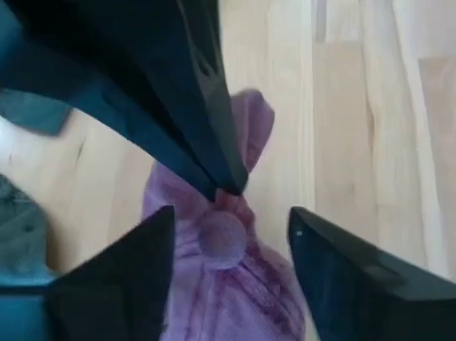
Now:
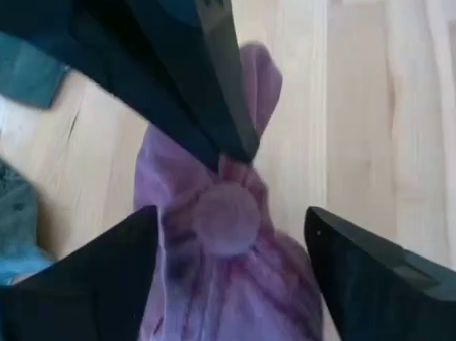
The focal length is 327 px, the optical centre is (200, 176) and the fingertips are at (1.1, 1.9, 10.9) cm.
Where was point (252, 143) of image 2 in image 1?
[242, 180]
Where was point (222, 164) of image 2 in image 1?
[218, 196]
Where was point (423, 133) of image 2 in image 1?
[401, 158]
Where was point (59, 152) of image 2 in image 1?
[67, 176]
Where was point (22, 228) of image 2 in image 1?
[32, 249]
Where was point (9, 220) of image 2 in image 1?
[19, 241]
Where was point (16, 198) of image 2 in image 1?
[26, 220]
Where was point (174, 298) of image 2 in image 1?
[179, 303]
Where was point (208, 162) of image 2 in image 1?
[207, 194]
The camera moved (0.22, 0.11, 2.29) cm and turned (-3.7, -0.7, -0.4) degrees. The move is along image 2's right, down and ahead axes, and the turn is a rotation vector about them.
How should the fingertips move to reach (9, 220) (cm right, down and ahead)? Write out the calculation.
In image 1: (19, 241)
Lens distortion: small
Corrected for the turn = (19, 241) rotated by (3.7, 0.7, 0.4) degrees = (26, 218)
Disparity in x = 26 − 9 = 17 px
Pixels from centre = 26 − 200 = -174 px
Depth = (focal length × move right − pixels from centre × move ahead) / disparity = (327 × 0.22 − (-174) × 2.29) / 17 = (71.94 − (-398.46)) / 17 = 470.4 / 17 = 27.7 cm
Right of the camera = (x − centre x) × depth / focal length = (9 − 200) × 27.7 / 327 = -16.2 cm
Down from the camera = (y − centre y) × depth / focal length = (220 − 176) × 27.7 / 327 = 3.7 cm
From the fingertips = (right, down, depth) − fingertips = (-16.2, 3.7, 27.7) − (1.1, 1.9, 10.9) = (-17.3, 1.8, 16.8) cm
Between the fingers? no
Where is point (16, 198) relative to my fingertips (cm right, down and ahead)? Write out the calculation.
In image 1: (26, 220)
Lens distortion: small
Corrected for the turn = (26, 220) rotated by (3.7, 0.7, 0.4) degrees = (32, 197)
Disparity in x = 32 − 16 = 16 px
Pixels from centre = 32 − 200 = -168 px
Depth = (focal length × move right − pixels from centre × move ahead) / disparity = (327 × 0.22 − (-168) × 2.29) / 16 = (71.94 − (-384.72)) / 16 = 456.66 / 16 = 28.5 cm
Right of the camera = (x − centre x) × depth / focal length = (16 − 200) × 28.5 / 327 = -16.0 cm
Down from the camera = (y − centre y) × depth / focal length = (198 − 176) × 28.5 / 327 = 1.9 cm
From the fingertips = (right, down, depth) − fingertips = (-16.0, 1.9, 28.5) − (1.1, 1.9, 10.9) = (-17.1, 0.0, 17.6) cm
Between the fingers? no
